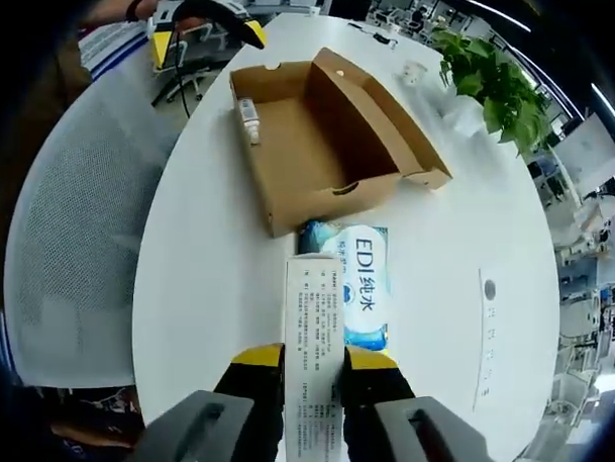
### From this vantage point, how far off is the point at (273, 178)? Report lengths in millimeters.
294 millimetres from the camera.

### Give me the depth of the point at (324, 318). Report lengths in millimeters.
Approximately 89 millimetres.

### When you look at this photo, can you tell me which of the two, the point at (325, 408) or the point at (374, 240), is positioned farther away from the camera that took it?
The farther one is the point at (374, 240).

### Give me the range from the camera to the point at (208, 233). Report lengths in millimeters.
The camera is 260 millimetres from the point at (208, 233).

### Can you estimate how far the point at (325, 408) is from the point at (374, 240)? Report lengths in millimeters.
That's roughly 174 millimetres.

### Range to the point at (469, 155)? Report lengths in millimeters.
The point at (469, 155) sits about 414 millimetres away.

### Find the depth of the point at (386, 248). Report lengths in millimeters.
216 millimetres from the camera.

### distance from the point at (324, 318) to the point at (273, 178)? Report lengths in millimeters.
Estimated: 241 millimetres.

